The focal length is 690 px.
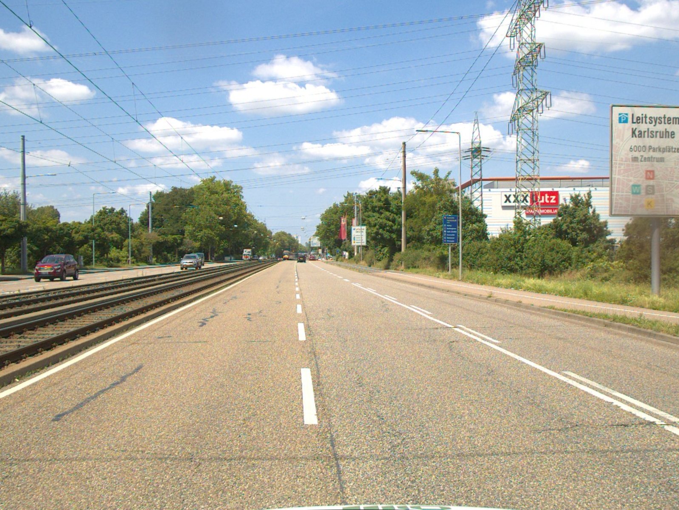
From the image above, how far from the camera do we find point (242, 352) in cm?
1091

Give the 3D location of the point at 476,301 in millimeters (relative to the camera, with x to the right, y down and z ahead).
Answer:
(4607, 1493, 22882)

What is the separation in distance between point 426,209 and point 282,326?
4774 centimetres

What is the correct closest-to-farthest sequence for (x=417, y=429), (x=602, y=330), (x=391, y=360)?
(x=417, y=429)
(x=391, y=360)
(x=602, y=330)

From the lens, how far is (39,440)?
581 centimetres

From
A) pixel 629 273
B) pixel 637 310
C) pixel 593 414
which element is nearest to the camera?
pixel 593 414

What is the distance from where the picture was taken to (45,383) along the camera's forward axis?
27.3ft

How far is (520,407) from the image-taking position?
7108mm

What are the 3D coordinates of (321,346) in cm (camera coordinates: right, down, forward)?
(-30, 147, 1164)

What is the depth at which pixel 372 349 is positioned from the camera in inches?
443

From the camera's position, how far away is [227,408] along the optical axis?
6955 mm

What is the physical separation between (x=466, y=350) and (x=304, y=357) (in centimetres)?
267

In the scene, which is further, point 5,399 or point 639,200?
point 639,200

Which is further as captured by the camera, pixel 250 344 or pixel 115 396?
pixel 250 344

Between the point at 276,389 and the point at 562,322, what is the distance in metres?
9.68

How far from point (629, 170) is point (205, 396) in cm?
1688

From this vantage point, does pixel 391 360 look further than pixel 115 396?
Yes

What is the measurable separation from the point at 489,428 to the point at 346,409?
1.45 meters

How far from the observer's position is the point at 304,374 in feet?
29.1

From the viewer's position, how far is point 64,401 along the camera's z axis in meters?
7.34

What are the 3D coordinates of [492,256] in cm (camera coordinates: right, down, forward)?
(972, 9, 4324)

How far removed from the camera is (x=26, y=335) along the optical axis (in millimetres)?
14893

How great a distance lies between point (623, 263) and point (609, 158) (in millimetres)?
15238
